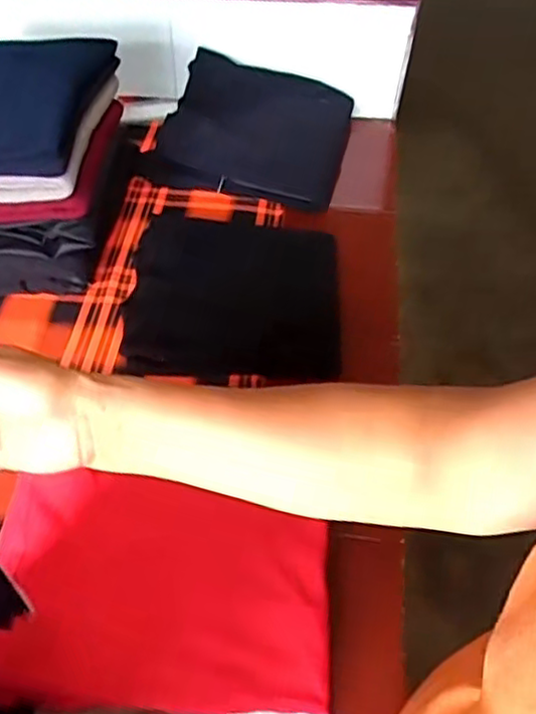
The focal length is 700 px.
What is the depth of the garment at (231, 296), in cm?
106.9
